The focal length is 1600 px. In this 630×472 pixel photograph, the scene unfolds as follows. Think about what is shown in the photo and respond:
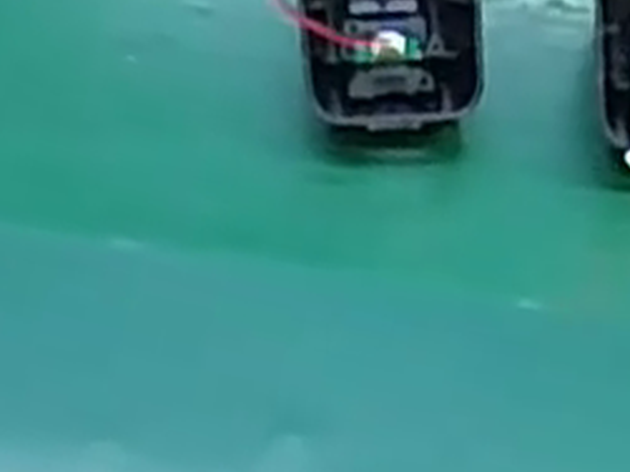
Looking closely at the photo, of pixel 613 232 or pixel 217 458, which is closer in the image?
pixel 217 458

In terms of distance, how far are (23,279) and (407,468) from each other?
0.317ft

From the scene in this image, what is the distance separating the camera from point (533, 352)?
13.87 inches

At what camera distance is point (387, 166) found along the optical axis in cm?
39.2

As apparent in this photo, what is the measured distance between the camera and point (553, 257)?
372 mm

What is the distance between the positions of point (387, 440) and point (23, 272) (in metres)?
0.09

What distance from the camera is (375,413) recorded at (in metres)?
0.34

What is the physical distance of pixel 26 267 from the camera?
14.32 inches

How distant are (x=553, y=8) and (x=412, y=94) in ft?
0.17

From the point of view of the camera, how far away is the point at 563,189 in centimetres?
38.4

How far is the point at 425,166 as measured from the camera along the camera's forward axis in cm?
39.0

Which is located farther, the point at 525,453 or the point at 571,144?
the point at 571,144

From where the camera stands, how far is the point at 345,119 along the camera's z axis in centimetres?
38.6

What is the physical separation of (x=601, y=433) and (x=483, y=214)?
6.5 centimetres

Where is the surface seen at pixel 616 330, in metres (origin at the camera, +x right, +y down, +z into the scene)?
(0.067, 0.021, 0.356)

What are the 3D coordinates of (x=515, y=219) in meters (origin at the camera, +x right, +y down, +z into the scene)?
(0.048, -0.004, 0.379)

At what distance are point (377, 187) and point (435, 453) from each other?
0.08m

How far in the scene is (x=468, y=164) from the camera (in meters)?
0.39

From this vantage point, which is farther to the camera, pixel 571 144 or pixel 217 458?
pixel 571 144

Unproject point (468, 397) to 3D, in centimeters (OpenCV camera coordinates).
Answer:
(3.3, 3.5, 34.5)

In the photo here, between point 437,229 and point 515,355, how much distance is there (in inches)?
1.60
